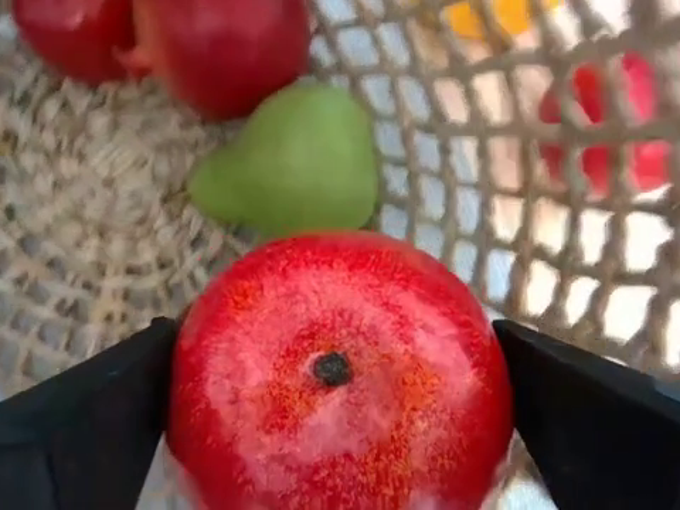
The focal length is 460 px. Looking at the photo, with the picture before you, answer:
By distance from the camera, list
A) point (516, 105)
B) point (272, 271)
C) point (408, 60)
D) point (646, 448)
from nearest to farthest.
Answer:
point (646, 448), point (272, 271), point (516, 105), point (408, 60)

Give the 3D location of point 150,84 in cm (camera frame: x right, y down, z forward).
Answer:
(-10.6, -9.6, 24.8)

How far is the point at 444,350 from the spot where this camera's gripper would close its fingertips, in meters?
0.030

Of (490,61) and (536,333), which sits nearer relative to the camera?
(536,333)

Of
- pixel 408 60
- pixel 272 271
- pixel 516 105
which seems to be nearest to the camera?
pixel 272 271

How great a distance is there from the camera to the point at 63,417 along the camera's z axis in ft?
0.189

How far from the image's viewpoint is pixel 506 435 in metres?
0.088

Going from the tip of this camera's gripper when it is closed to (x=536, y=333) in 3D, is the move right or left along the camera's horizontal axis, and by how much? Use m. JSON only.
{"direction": "right", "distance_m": 0.041}

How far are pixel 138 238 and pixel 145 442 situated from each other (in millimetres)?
182

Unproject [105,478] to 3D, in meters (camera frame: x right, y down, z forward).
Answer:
(-0.037, 0.035, 0.068)

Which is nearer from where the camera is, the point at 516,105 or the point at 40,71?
the point at 516,105

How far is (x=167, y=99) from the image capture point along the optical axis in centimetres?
24.9

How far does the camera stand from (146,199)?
0.800 feet

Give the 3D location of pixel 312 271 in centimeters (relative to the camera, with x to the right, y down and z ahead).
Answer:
(-0.6, 0.3, 9.2)

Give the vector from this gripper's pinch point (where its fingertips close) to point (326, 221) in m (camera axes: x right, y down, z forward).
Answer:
(-0.006, -0.034, 0.089)

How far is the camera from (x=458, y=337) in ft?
0.288

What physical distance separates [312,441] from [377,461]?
0.037ft

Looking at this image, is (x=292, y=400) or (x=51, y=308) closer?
(x=292, y=400)

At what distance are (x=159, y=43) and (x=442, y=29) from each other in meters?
0.124

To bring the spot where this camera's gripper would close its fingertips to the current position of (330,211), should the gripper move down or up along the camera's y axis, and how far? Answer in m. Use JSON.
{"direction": "up", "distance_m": 0.038}

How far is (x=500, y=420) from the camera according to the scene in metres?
0.086

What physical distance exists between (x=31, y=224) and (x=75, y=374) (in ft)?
0.695

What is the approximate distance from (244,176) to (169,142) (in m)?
0.078

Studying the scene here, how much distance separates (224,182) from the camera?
20.9 cm

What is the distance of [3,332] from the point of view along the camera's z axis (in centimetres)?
23.1

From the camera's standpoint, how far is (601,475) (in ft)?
0.253

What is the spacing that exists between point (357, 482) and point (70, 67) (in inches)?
9.64
